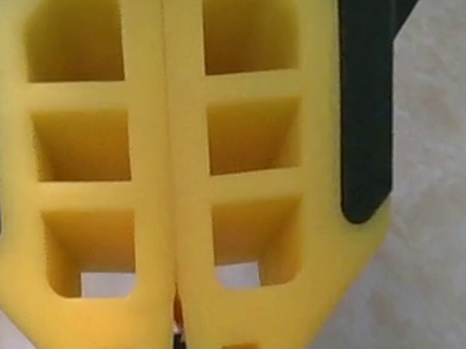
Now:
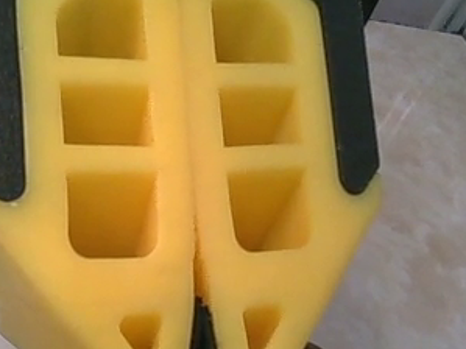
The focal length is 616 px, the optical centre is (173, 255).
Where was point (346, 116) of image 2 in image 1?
moved
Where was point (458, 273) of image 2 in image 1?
out of view
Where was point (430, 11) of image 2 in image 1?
out of view
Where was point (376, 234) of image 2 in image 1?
out of view
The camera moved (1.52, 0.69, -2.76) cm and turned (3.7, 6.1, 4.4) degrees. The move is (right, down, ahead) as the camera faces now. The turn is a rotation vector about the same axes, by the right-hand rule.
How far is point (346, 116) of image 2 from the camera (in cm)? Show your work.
Same point in image 1: it moved, so can't triangulate
Estimated depth ≈ 8.0 cm
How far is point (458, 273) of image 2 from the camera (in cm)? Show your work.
Same point in image 1: out of view, so can't triangulate
Estimated depth ≈ 49.9 cm
